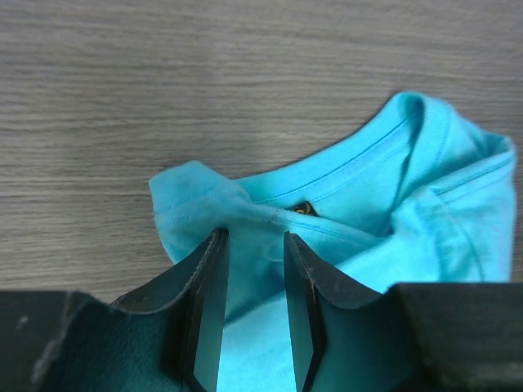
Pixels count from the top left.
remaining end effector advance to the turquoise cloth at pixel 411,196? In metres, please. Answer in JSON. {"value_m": 0.031}
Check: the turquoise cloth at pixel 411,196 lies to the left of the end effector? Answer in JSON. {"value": false}
